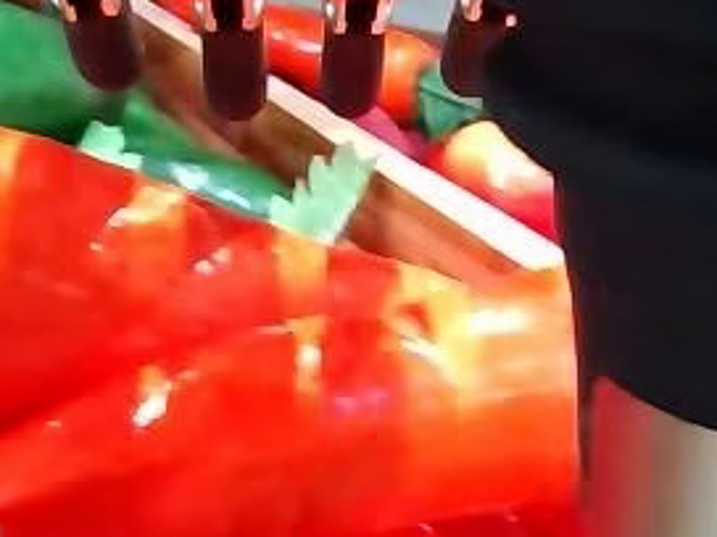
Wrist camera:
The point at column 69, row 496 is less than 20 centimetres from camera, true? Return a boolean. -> true
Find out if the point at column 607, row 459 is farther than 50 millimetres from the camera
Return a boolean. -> true
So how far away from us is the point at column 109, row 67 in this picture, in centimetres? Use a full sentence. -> Along the camera's viewing axis, the point at column 109, row 67 is 15.8 centimetres out.
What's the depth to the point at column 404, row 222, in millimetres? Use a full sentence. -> Seen from the camera, the point at column 404, row 222 lies at a depth of 238 millimetres.
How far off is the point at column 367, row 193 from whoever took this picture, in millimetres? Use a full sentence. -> From where the picture was taken, the point at column 367, row 193 is about 243 millimetres away.
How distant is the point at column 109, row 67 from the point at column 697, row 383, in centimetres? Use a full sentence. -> The vector from the point at column 697, row 383 to the point at column 109, row 67 has a length of 13.0 centimetres.
